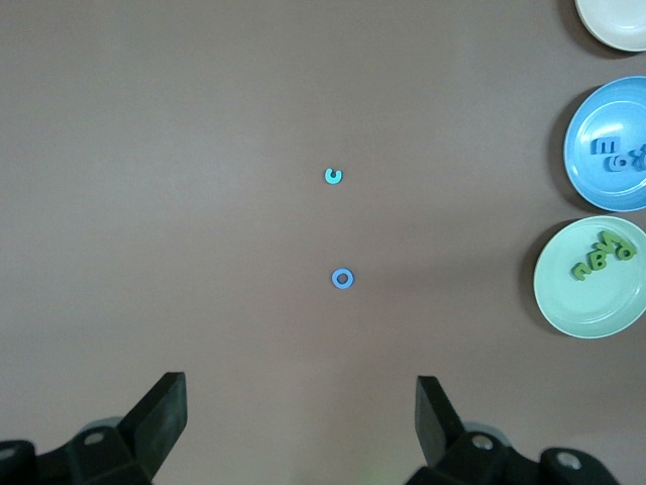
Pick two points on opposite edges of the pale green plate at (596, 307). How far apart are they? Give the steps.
True size ≈ 19.6 cm
Edge pixels: (589, 217), (589, 337)
Apparent size = 337 − 217 = 120 px
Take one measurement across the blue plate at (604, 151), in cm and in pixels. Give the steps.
True size ≈ 18.3 cm
Edge pixels: (605, 85), (605, 208)
Apparent size = 208 − 85 = 123 px
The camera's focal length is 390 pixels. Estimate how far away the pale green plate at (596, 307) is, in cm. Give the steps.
Distance = focal length × true size / apparent size = 390 × 19.6 / 120 = 63.7 cm
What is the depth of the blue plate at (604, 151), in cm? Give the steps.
Distance = focal length × true size / apparent size = 390 × 18.3 / 123 = 58.0 cm
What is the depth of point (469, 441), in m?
0.11
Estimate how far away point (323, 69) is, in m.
0.58
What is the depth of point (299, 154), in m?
0.60
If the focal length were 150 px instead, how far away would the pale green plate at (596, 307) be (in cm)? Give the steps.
Distance = focal length × true size / apparent size = 150 × 19.6 / 120 = 24.5 cm
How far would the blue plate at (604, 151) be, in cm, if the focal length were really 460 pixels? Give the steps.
Distance = focal length × true size / apparent size = 460 × 18.3 / 123 = 68.4 cm
